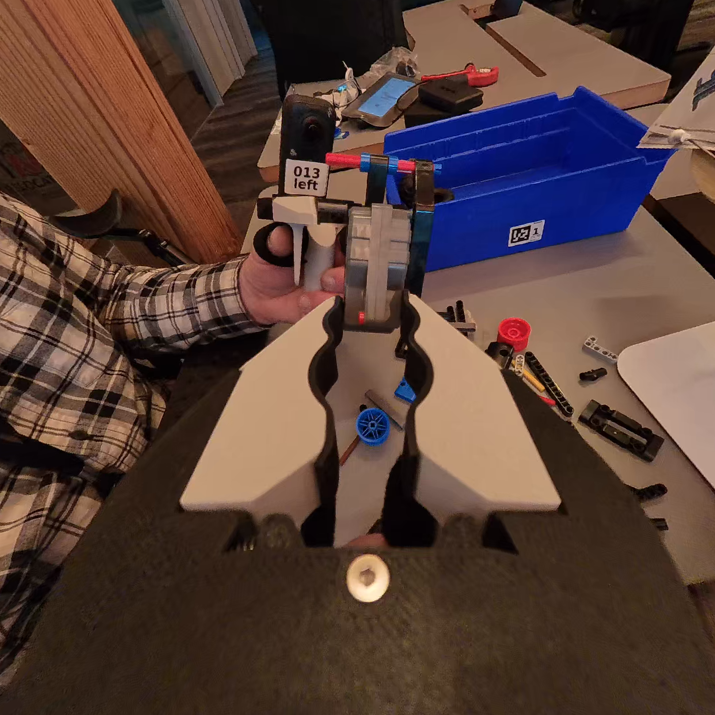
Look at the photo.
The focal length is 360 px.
**Can you tell if the red axle at (343,159) is closer to the camera than the red hub at (514,332)? Answer yes or no.**
Yes

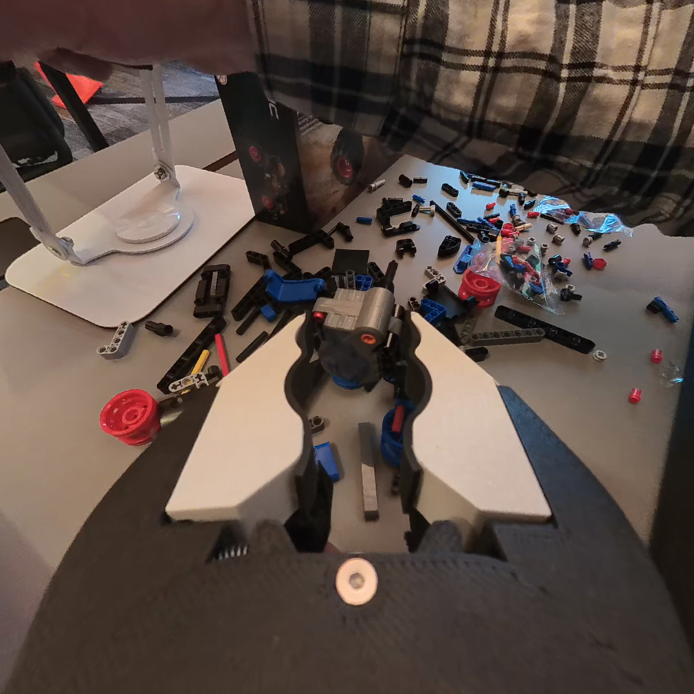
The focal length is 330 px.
**Can you tell if the point at (330,90) is closer to the camera than the grey beam at (368,469)? Answer yes or no.**
Yes

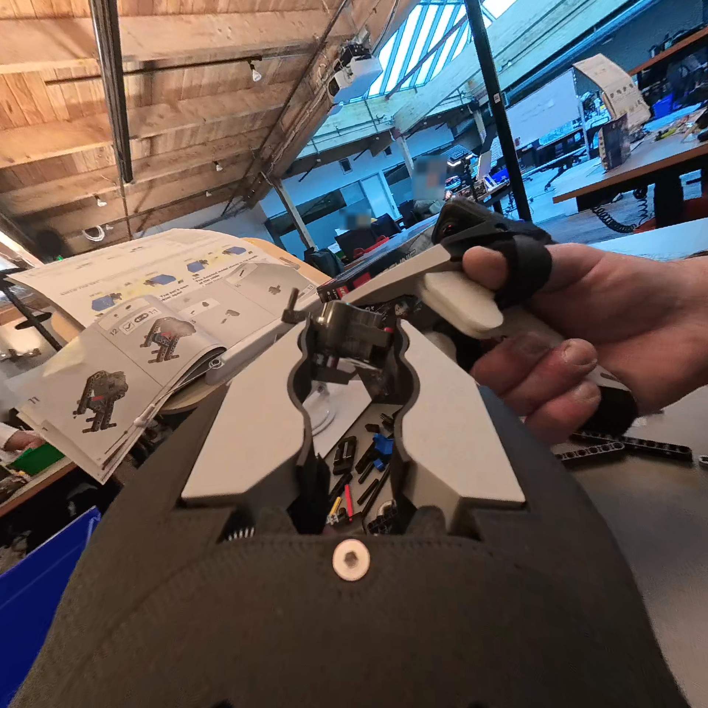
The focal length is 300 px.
**Can you tell if the point at (107,361) is closer to the camera than the point at (76,309)? Answer yes or no.**
Yes

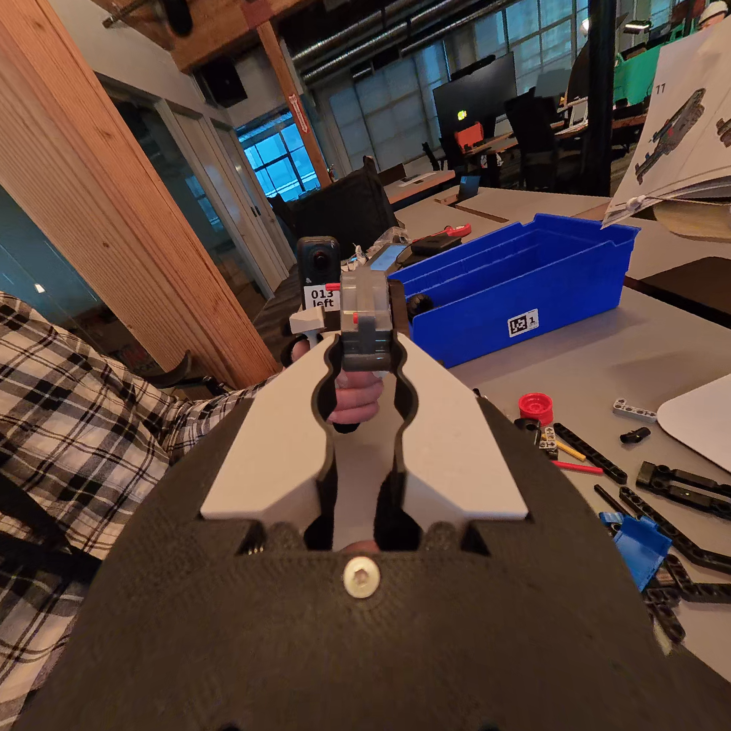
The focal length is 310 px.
**Can you tell if the blue panel at (637,546) is closer to the camera than the red wheel hub at (535,407)? Answer yes or no.**
Yes

